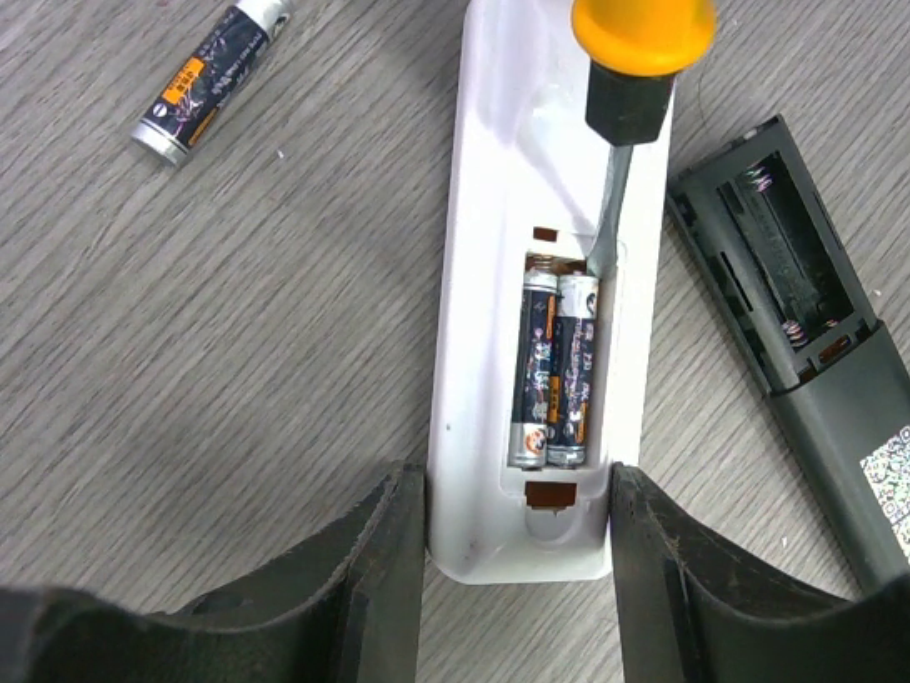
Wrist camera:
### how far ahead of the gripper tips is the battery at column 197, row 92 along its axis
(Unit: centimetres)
Approx. 4.8 centimetres.

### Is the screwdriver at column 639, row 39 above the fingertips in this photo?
Yes.

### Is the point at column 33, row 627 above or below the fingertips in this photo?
In the photo, the point at column 33, row 627 is below the fingertips.

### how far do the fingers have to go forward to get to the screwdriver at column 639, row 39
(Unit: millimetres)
5 millimetres from the fingertips.

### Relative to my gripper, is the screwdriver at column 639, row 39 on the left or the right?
Right for the screwdriver at column 639, row 39.

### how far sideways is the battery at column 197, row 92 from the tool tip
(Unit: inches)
2.5 inches to the left, roughly.

